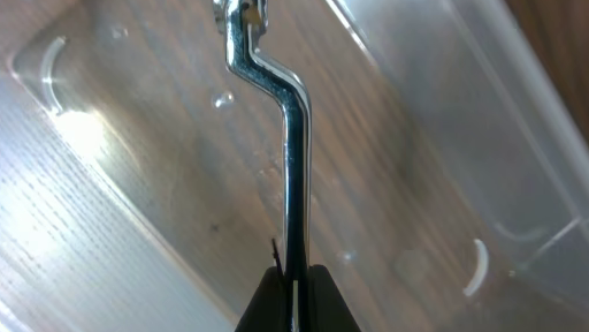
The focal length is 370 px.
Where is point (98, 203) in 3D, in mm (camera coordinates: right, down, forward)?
(-110, 21, 209)

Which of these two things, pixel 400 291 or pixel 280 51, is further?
pixel 400 291

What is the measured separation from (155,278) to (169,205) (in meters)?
0.046

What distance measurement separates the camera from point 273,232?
224 mm

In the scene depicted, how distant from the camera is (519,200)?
241mm

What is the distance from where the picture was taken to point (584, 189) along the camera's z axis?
24.5cm

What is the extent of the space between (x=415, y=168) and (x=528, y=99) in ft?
0.270

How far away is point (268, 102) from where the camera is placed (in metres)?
0.209

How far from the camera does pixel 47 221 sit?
20.7 cm

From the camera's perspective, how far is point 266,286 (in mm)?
82

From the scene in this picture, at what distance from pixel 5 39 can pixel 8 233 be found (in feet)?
0.342

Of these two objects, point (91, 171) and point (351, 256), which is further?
point (351, 256)

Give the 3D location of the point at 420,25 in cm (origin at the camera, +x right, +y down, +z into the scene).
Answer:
(7.2, -8.0, 21.2)

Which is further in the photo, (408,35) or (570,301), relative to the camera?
(570,301)

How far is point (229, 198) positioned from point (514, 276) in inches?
7.73

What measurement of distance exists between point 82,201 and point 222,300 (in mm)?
100

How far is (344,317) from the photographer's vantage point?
69 millimetres

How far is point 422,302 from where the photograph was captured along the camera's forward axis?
245mm

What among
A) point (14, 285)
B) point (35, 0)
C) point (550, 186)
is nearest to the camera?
point (35, 0)

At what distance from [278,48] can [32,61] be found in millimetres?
129

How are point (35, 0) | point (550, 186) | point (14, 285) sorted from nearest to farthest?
point (35, 0) < point (14, 285) < point (550, 186)

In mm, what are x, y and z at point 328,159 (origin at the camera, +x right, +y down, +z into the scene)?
(20, -4, 220)

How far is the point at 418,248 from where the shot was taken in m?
0.238
